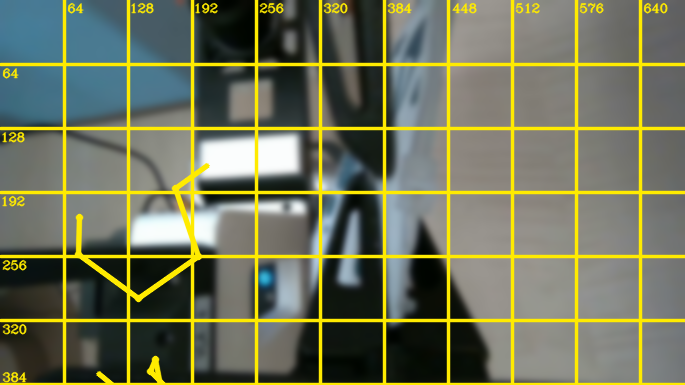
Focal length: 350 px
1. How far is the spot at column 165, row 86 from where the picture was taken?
118.7 cm.
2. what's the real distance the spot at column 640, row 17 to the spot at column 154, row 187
140.5 cm.
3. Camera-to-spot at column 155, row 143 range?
133.5 cm.
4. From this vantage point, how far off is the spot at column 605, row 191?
26.9 cm.
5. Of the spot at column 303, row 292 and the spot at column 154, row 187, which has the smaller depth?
The spot at column 303, row 292.
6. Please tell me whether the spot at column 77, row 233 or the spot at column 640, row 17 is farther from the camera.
The spot at column 77, row 233.
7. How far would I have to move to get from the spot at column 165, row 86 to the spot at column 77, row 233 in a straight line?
70.3 cm.
